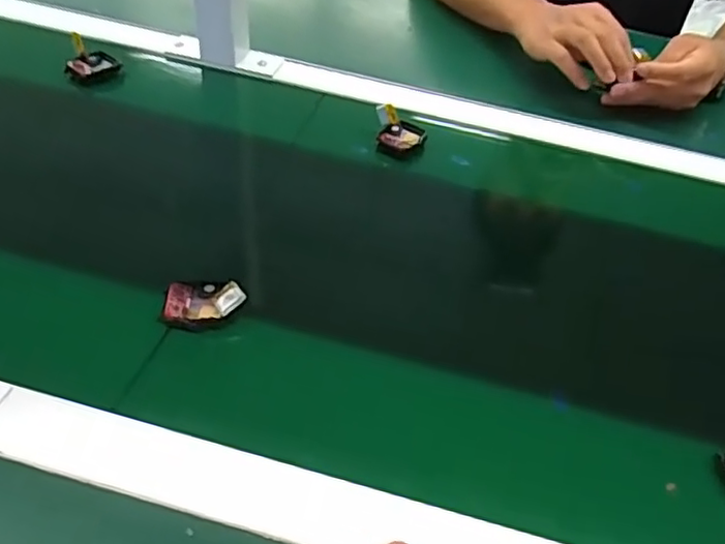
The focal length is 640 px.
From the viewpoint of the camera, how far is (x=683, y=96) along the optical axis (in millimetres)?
654

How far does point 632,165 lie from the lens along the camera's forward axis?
64.9 centimetres

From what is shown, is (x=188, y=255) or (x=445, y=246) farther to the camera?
(x=445, y=246)

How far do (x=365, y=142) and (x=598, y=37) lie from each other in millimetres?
252

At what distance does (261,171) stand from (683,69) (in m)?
0.542

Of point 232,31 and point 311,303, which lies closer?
point 232,31

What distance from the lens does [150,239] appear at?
2.634 ft

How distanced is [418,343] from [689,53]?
52.0 centimetres

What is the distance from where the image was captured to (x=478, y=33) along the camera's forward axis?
31.86 inches

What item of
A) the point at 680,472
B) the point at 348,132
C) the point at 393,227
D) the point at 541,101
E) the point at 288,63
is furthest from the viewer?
the point at 393,227

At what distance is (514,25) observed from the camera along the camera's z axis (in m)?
0.722

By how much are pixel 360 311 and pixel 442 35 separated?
0.405m

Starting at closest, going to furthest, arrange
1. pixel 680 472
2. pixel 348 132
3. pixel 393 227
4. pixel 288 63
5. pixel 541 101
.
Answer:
1. pixel 680 472
2. pixel 348 132
3. pixel 288 63
4. pixel 541 101
5. pixel 393 227

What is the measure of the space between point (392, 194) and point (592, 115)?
1.009ft

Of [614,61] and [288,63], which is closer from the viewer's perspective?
[614,61]

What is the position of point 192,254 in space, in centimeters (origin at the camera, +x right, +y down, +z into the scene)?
(-21.5, -2.2, 82.9)

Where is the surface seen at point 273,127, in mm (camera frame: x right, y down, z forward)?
(-95, -154, 693)

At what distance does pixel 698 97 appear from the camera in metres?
0.654

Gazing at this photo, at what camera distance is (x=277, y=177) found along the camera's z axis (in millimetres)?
915

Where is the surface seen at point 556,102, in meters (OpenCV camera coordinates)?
(0.233, -0.203, 0.761)

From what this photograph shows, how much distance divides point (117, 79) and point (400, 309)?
497 millimetres

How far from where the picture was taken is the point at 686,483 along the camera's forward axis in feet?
1.232

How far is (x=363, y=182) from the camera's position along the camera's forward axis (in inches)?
36.96
